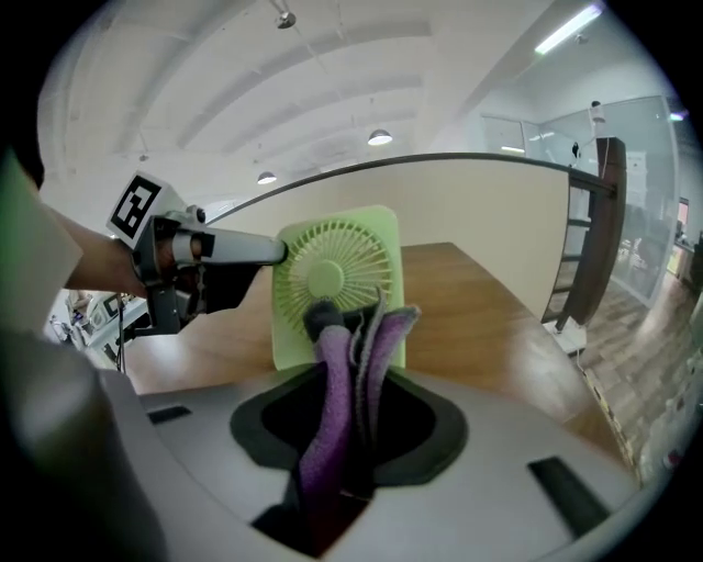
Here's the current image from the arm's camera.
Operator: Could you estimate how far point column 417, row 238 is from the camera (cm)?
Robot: 49.8cm
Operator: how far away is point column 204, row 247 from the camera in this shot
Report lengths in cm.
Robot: 11.0cm
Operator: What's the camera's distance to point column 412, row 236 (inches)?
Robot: 19.6in
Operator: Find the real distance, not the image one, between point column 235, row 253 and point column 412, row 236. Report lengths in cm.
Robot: 48.8cm
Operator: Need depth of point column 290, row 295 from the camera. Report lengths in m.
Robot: 0.155m
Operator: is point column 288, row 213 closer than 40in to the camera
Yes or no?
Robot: yes
